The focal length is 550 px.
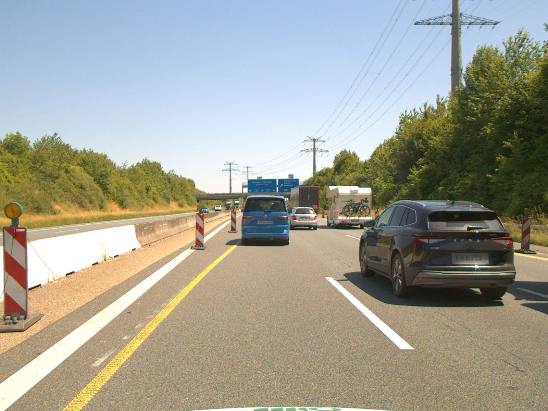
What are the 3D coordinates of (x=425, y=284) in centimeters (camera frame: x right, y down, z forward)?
(233, 116, 853)

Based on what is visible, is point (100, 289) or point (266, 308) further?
point (100, 289)

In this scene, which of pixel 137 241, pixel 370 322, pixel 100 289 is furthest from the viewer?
pixel 137 241

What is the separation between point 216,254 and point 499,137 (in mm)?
30848

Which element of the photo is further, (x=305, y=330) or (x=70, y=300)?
(x=70, y=300)

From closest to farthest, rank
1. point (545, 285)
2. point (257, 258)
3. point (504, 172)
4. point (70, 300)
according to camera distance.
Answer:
point (70, 300) < point (545, 285) < point (257, 258) < point (504, 172)

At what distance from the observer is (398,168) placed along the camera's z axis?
6836 cm

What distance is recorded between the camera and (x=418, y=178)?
52.2 meters

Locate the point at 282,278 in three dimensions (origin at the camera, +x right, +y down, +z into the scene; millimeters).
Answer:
(165, 1448, 11580)

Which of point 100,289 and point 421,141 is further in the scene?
point 421,141

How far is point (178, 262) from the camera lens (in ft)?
47.4

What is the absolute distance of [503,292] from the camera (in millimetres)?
9134

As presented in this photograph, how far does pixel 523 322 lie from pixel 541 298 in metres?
2.35

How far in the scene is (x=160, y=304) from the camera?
27.4ft

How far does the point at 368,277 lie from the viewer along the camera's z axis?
471 inches

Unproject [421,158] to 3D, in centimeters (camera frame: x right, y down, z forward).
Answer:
(1605, -488, 6050)

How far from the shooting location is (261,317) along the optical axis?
752 cm

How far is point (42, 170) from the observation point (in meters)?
77.4

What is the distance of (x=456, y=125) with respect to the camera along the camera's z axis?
57556 millimetres

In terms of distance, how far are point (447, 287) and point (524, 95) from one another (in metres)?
35.4

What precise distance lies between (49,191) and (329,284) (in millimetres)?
72332

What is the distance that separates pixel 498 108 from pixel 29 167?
6294cm

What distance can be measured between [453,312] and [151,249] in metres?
12.8
